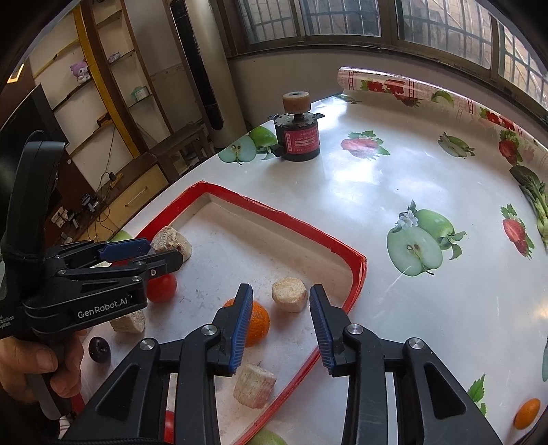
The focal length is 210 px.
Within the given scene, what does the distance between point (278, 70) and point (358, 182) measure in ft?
5.208

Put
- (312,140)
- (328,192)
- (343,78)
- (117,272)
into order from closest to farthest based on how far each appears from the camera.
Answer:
(117,272), (328,192), (312,140), (343,78)

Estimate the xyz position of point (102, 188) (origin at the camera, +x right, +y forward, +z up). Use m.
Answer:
(-1.613, 1.375, 0.435)

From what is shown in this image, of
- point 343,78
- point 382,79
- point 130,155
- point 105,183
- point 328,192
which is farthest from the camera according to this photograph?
point 130,155

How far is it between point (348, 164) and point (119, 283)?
273 mm

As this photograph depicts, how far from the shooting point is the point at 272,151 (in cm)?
27.4

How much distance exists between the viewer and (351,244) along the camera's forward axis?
186 millimetres

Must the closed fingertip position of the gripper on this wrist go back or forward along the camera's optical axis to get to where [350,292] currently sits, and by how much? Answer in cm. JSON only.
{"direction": "forward", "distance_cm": 2.4}

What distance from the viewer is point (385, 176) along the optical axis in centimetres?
23.2

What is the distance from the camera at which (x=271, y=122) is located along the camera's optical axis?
0.311 metres

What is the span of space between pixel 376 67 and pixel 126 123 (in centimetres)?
191.1

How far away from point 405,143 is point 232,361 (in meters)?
0.356

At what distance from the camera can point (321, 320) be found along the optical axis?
0.091 meters

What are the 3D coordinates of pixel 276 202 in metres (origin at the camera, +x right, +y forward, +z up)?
(-0.003, 0.235, 0.038)

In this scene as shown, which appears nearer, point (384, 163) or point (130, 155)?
point (384, 163)

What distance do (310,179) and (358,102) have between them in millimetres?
301

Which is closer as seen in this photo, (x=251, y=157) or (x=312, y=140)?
(x=312, y=140)

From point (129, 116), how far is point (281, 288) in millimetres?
1968

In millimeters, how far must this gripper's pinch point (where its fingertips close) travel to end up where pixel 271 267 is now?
54

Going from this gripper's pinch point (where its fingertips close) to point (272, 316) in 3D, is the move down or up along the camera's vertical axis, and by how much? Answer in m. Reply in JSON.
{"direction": "down", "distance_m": 0.026}

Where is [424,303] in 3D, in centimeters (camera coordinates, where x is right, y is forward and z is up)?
(12.0, 13.8, -5.6)

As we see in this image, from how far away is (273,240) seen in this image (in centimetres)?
19.8

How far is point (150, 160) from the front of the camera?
56.23 inches

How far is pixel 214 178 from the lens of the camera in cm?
27.0

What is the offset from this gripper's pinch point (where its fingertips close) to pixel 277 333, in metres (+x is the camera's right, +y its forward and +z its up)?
(-0.003, 0.018, -0.037)

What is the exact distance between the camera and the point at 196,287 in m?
0.180
